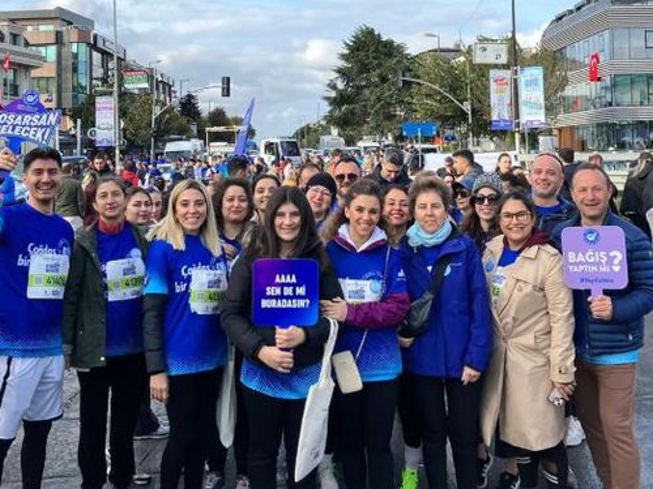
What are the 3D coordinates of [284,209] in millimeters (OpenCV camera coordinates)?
(-216, -179, 3827)

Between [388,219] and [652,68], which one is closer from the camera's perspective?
[388,219]

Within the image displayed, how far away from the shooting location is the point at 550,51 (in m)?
53.0

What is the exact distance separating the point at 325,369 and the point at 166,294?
3.17 ft

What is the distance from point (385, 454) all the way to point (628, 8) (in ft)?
191

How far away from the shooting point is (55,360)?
388 centimetres

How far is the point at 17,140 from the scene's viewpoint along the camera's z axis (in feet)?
18.1

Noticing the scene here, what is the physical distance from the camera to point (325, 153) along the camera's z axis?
54866 mm

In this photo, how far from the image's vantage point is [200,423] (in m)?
4.11

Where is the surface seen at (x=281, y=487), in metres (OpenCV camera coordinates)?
(-0.28, 1.50, 4.63)

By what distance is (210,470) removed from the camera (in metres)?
4.66

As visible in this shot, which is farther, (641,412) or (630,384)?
(641,412)

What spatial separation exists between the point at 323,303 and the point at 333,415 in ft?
2.42

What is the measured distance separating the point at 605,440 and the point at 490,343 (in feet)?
2.65

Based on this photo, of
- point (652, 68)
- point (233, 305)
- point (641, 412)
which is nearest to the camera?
point (233, 305)

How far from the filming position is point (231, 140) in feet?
255

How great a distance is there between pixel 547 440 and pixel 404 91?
231 ft

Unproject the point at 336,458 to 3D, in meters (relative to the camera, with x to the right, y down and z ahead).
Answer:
(0.06, 1.32, 4.66)

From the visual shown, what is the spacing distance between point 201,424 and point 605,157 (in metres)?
30.5

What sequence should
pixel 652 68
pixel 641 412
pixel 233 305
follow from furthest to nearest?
pixel 652 68, pixel 641 412, pixel 233 305

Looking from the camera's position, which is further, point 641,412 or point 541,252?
point 641,412

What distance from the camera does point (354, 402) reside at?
3979 millimetres

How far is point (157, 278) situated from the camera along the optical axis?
158 inches
